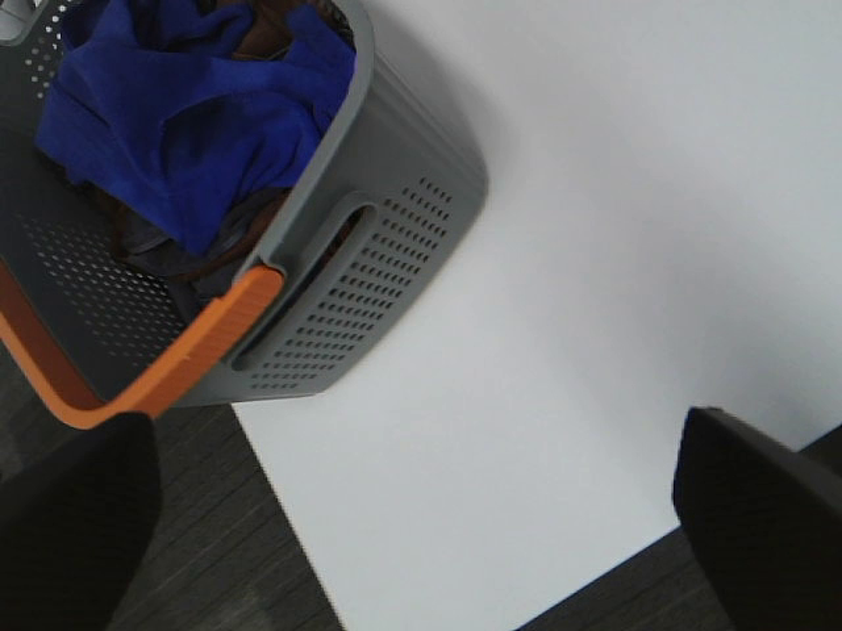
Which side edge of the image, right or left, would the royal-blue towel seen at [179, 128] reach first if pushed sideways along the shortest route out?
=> left
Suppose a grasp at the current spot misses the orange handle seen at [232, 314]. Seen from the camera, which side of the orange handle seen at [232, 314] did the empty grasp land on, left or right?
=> right
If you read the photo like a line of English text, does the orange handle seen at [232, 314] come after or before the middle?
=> before
